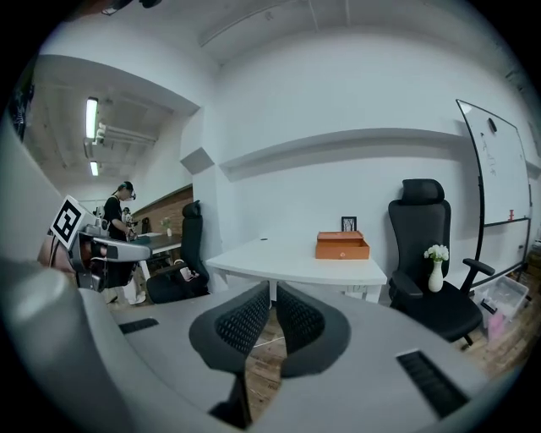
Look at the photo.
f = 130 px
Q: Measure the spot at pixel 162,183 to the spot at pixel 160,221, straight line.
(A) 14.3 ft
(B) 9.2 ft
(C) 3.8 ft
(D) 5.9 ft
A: C
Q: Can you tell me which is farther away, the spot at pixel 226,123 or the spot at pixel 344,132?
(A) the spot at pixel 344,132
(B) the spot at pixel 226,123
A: B
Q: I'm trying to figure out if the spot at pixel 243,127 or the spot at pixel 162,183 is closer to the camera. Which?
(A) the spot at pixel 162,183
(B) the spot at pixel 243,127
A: B
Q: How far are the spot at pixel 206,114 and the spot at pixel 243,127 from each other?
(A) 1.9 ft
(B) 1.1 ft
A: A
